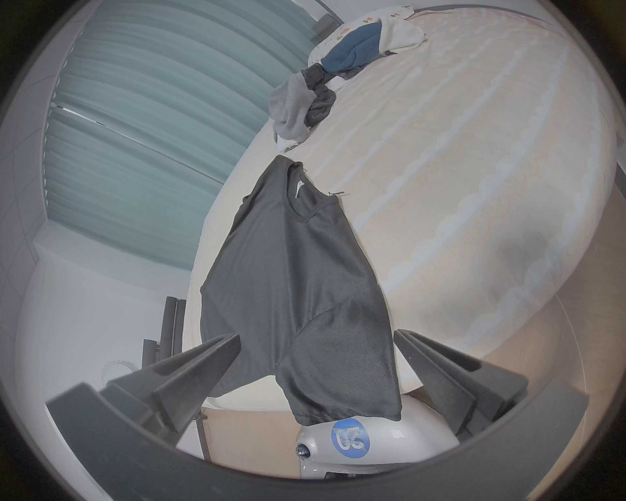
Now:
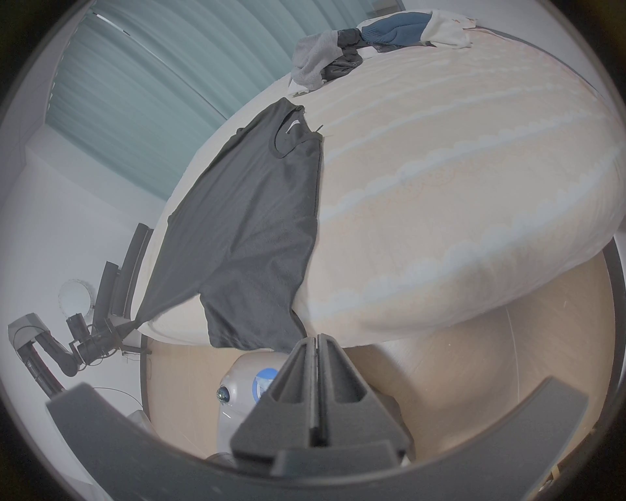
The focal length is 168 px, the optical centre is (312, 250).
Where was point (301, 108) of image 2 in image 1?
[299, 164]
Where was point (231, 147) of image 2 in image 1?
[242, 217]
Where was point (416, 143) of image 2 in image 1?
[441, 191]
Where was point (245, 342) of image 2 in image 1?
[335, 415]
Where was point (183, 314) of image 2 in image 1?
[253, 395]
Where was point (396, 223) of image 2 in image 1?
[450, 289]
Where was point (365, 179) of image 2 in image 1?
[406, 247]
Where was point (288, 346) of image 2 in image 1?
[379, 413]
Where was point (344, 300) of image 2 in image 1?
hidden
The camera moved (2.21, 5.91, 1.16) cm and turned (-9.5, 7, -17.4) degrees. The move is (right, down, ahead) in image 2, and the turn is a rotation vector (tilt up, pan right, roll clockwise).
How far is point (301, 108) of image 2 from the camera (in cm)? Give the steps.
Same point in image 1: (299, 164)
Lens distortion: too large to triangulate
Depth ~ 27.8 cm
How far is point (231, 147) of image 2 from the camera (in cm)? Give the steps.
Same point in image 1: (242, 217)
Lens distortion: too large to triangulate
Depth ~ 40.6 cm
